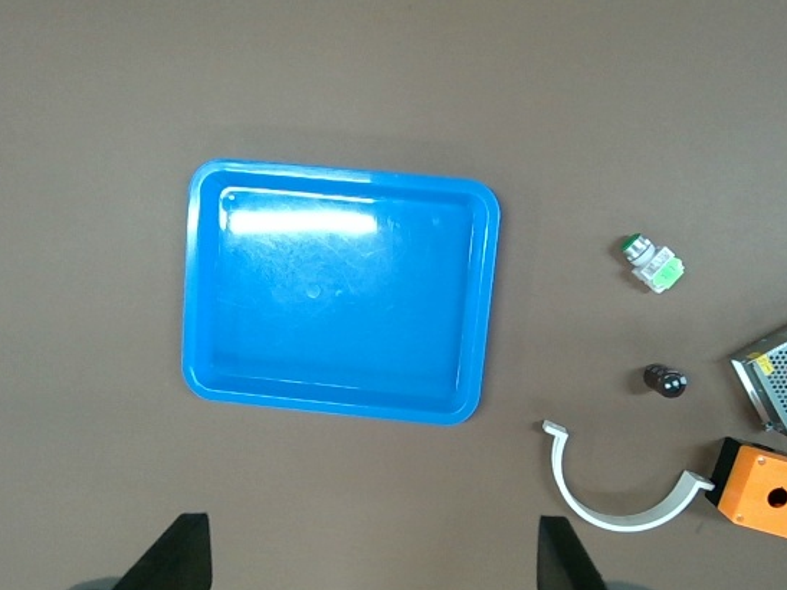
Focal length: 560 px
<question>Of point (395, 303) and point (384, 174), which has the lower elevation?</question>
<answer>point (395, 303)</answer>
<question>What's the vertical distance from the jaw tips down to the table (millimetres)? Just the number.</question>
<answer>471</answer>
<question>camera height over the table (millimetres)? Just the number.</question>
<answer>625</answer>
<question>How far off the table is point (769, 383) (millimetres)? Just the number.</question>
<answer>37</answer>
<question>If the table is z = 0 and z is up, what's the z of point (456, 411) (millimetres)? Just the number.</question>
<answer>26</answer>
